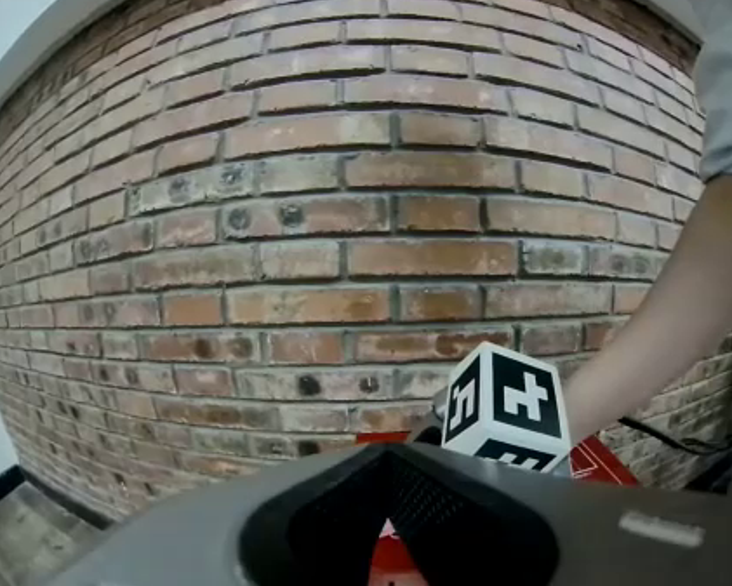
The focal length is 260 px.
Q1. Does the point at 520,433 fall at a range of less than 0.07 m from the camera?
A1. Nope.

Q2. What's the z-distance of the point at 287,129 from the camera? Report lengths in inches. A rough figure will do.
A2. Around 13 in.

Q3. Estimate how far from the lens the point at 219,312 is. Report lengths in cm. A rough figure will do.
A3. Around 36 cm.

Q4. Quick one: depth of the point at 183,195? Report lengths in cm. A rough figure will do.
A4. Around 34 cm.

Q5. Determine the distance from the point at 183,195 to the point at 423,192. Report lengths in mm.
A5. Around 348 mm.

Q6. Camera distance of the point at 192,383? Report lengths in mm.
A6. Around 373 mm.

